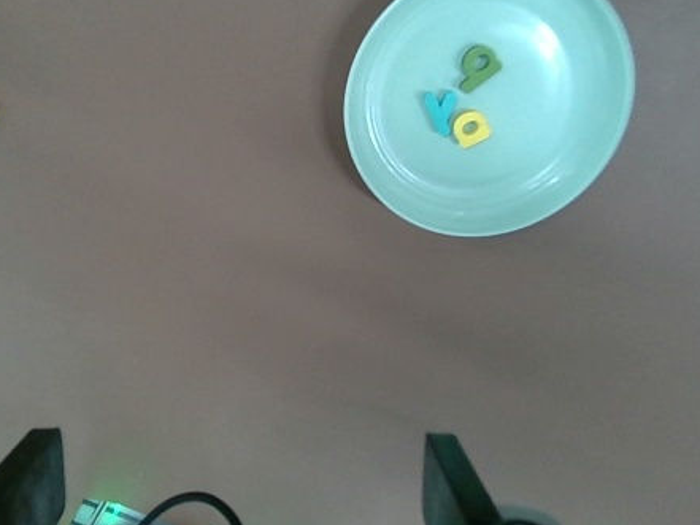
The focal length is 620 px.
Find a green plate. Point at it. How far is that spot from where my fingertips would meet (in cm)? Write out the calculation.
Where the fingertips would meet: at (249, 446), depth ≈ 16.4 cm
Green plate: at (413, 180), depth ≈ 47.0 cm
Forward = object depth − fingertip depth = 47.0 − 16.4 = 30.6 cm
Right of the fingertips ≈ 10.5 cm
Down from the fingertips ≈ -9.3 cm
Straight-line distance = √(forward² + right² + down²) = √(30.6² + 10.5² + (-9.3)²) = 33.7 cm
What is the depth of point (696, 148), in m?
0.459
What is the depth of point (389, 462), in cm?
60.1
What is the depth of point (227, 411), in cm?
58.4
